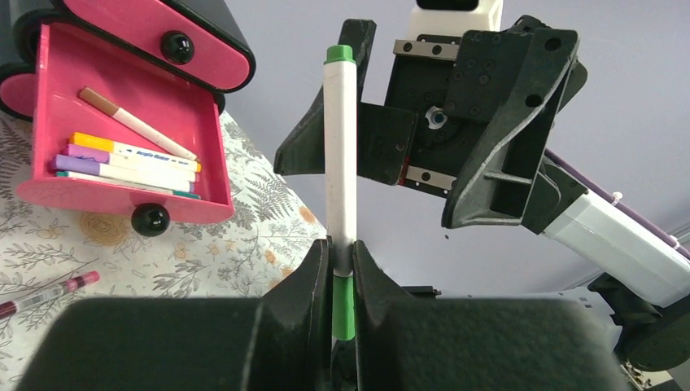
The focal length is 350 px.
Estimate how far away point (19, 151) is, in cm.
31.3
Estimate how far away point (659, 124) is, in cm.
58.9
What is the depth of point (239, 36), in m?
0.39
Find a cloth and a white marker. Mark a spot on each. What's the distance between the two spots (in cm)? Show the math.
Cloth: at (231, 258), depth ≈ 43.5 cm
White marker: at (338, 65), depth ≈ 13.2 cm
Difference in the image plane ≈ 18.8 cm
Depth difference = 43.5 - 13.2 = 30.3 cm
Straight-line distance = √(difference in the image plane² + depth difference²) = √(18.8² + 30.3²) = 35.7 cm
